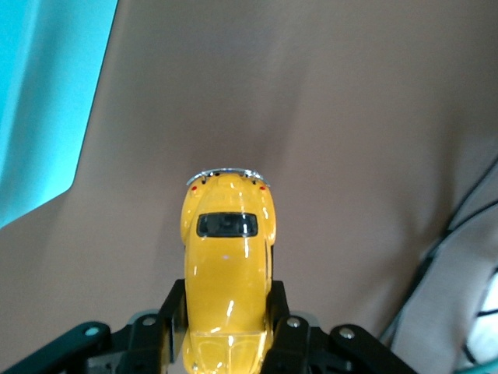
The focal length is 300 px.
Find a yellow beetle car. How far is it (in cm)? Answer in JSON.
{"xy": [229, 220], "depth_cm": 13.9}
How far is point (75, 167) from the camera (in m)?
0.210
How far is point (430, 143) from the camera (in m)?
0.255
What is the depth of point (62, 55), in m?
0.141
